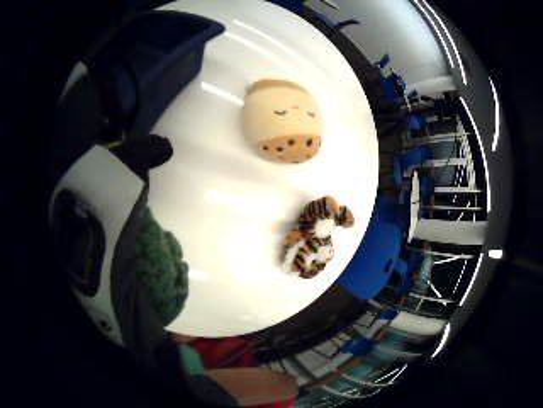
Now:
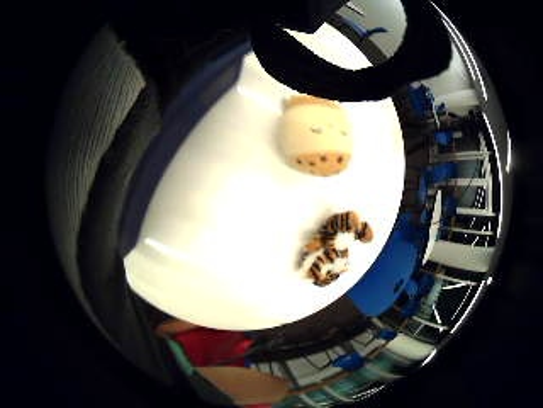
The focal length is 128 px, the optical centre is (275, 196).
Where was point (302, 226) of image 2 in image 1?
[278, 218]
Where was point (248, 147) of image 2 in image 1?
[210, 137]
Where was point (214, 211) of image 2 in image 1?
[180, 212]
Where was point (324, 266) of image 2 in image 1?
[308, 256]
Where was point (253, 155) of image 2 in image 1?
[217, 146]
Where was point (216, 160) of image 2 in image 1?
[177, 155]
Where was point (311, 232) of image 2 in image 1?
[289, 222]
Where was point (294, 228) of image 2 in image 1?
[270, 221]
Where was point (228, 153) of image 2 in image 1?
[189, 147]
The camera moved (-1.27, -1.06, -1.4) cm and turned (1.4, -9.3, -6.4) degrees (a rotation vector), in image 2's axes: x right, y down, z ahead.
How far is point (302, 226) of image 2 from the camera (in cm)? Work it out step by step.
Same point in image 1: (278, 218)
Lens distortion: small
Corrected for the turn = (278, 218) rotated by (-1.4, 9.3, 6.4) degrees = (296, 223)
Shift in x = 296 − 302 = -6 px, too small to triangulate
Estimated depth ≈ 22.9 cm
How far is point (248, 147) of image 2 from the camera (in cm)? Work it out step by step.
Same point in image 1: (210, 137)
Lens distortion: too large to triangulate
Estimated depth ≈ 18.2 cm
